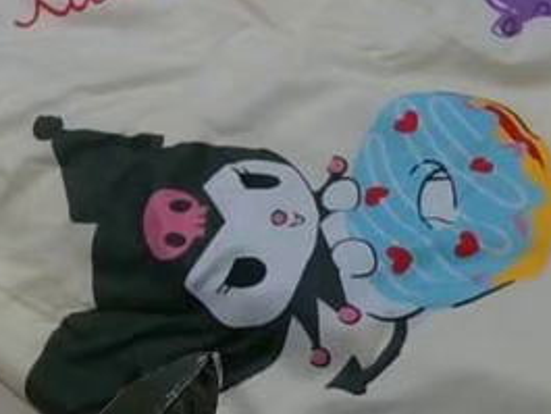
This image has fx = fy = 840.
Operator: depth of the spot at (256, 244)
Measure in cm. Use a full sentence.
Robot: The camera is separated from the spot at (256, 244) by 43.3cm.
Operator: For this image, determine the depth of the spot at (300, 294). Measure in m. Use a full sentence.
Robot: The camera is separated from the spot at (300, 294) by 0.411m.
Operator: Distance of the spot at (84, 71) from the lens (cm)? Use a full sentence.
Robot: Relative to the camera, the spot at (84, 71) sits at a depth of 53.1cm.
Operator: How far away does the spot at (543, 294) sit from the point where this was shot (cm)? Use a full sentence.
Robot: Measured from the camera, the spot at (543, 294) is 37.9cm away.
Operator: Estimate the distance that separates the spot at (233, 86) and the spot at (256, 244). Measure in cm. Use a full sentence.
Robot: The distance of the spot at (233, 86) from the spot at (256, 244) is about 10.9cm.
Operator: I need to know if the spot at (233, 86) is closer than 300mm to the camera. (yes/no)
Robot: no
